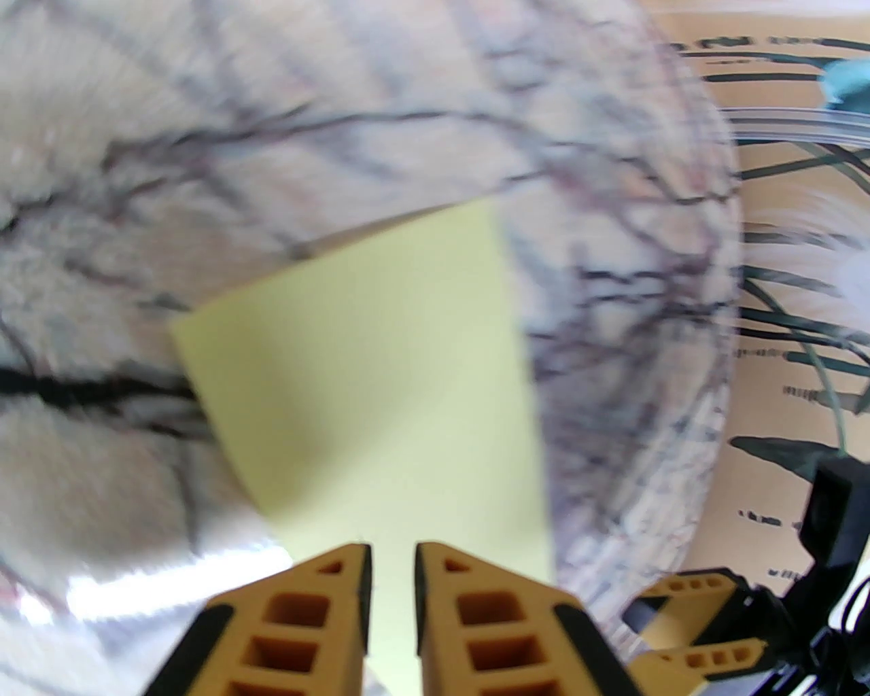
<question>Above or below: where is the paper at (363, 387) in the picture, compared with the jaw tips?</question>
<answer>Above.</answer>
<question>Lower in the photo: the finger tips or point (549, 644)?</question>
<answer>Point (549, 644).</answer>
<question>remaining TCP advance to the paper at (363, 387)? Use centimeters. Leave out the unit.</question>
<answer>3.5</answer>
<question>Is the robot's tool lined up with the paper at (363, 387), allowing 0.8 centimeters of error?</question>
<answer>No.</answer>
